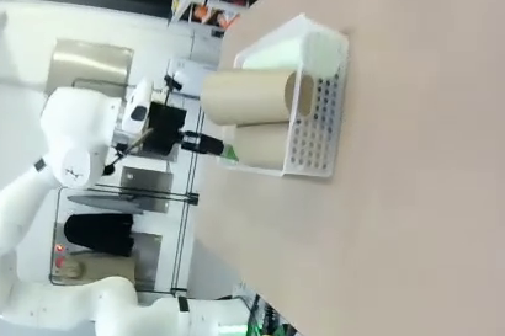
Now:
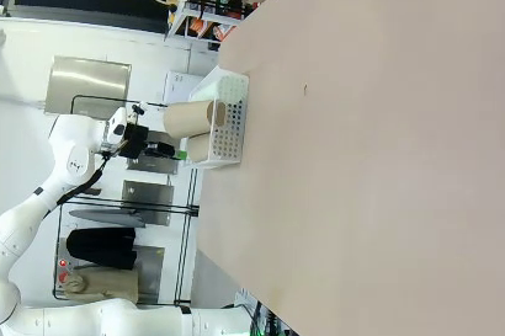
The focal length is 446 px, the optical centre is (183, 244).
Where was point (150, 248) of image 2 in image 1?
[148, 235]
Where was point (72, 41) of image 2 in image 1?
[74, 25]
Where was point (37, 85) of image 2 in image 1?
[38, 68]
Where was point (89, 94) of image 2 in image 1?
[90, 77]
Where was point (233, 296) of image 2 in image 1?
[231, 287]
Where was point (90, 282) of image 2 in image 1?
[87, 268]
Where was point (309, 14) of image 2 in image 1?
[320, 1]
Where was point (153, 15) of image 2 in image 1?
[156, 1]
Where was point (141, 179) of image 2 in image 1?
[139, 165]
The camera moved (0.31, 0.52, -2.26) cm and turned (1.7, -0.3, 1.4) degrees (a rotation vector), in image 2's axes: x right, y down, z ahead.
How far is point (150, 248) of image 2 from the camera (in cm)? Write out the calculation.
Match in image 1: (148, 235)
Lens distortion: small
With the camera's turn undone = (148, 235) rotated by (-1.7, 0.3, -1.4) degrees = (150, 249)
Shift in y = 249 − 248 = 1 px, too small to triangulate
Depth by eye ≈ 446.4 cm
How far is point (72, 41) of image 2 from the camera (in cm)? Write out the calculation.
Match in image 1: (74, 25)
Lens distortion: too large to triangulate
Depth by eye ≈ 392.9 cm
